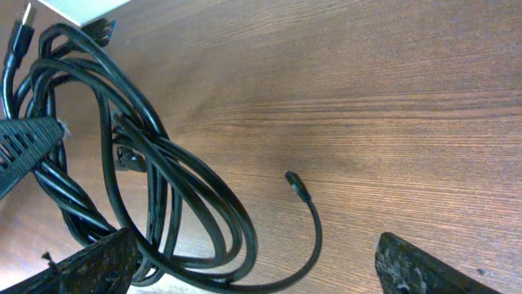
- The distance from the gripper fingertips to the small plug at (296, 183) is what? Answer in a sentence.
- That's about 22.3cm.
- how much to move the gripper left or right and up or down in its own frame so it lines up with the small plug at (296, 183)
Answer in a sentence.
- It's 4.3cm right and 9.8cm down in the gripper's frame.
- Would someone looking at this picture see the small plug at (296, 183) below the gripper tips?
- No.
